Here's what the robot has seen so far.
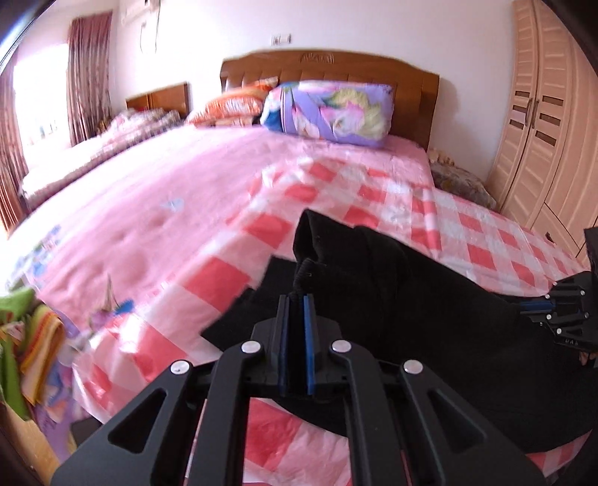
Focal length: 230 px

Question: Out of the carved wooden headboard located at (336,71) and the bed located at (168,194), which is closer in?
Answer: It looks like the bed is nearer.

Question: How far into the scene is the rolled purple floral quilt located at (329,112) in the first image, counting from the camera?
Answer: It's about 0.977 metres away.

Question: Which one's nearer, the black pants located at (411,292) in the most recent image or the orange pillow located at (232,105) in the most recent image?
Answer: The black pants, it seems.

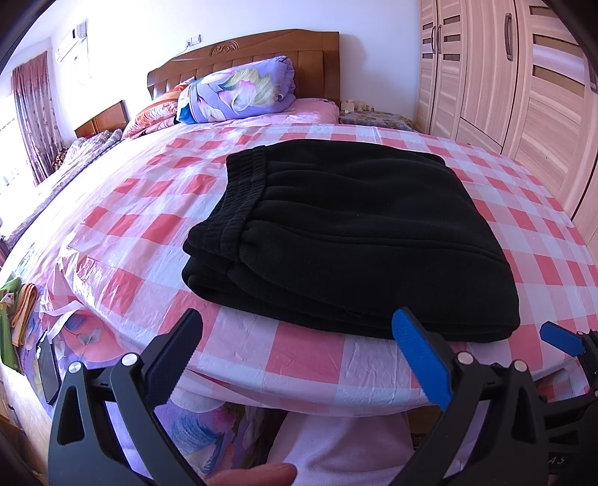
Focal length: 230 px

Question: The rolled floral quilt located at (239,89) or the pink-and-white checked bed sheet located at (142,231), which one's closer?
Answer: The pink-and-white checked bed sheet is nearer the lens.

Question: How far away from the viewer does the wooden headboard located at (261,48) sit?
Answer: Its depth is about 1.218 metres.

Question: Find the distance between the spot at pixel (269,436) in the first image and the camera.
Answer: Somewhere near 0.136 metres.

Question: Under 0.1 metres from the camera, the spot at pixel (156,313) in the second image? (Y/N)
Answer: N.

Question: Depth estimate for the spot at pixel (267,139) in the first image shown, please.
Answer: 1.025 metres from the camera.

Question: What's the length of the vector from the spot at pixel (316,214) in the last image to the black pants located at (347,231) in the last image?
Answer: About 0.032 metres apart.

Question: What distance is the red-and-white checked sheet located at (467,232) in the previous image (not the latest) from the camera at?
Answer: Close to 0.355 metres.

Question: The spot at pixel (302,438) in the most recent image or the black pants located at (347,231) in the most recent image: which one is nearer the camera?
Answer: It looks like the black pants located at (347,231) in the most recent image is nearer.

